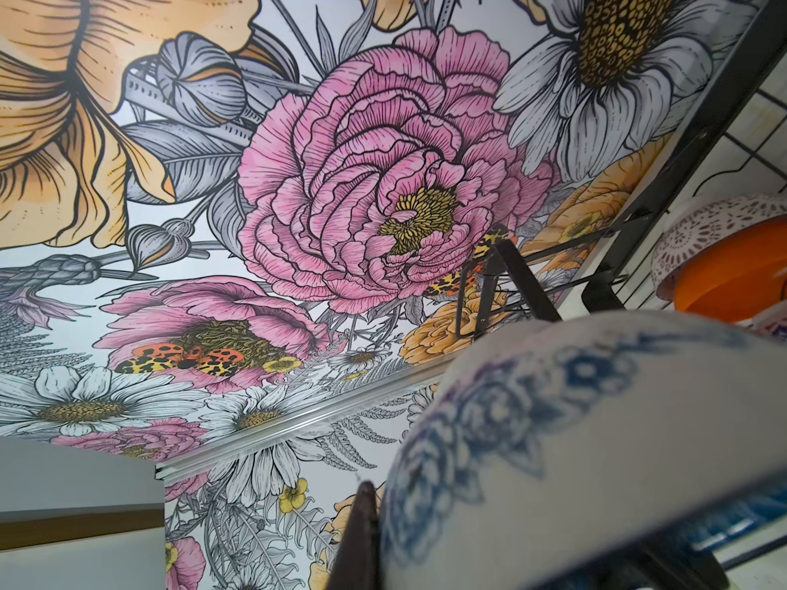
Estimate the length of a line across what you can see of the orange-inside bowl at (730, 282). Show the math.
True size ≈ 6.3 cm
Edge pixels: (750, 227), (779, 300)
Apparent size = √((779 − 750)² + (300 − 227)²) = 79 px
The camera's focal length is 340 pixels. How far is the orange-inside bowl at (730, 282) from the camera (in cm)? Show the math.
Distance from the camera = focal length × true size ÷ apparent size = 340 × 6.3 ÷ 79 = 27.1 cm
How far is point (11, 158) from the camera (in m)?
0.214
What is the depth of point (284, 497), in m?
0.734
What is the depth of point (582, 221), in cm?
49.6
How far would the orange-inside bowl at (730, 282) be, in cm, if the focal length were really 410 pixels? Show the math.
Distance from the camera = focal length × true size ÷ apparent size = 410 × 6.3 ÷ 79 = 32.7 cm
